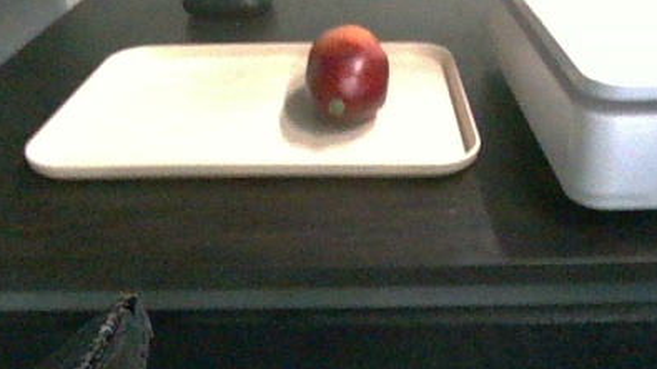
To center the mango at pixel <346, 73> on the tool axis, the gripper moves 1.6 centimeters to the left and 10.7 centimeters down.
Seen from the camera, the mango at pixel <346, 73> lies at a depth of 46.3 centimeters.
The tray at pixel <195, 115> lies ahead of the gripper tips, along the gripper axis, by 39.0 centimeters.
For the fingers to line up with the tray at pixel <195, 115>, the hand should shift 13.2 centimeters to the left.
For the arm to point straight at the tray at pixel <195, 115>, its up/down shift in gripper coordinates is 15.4 centimeters down.
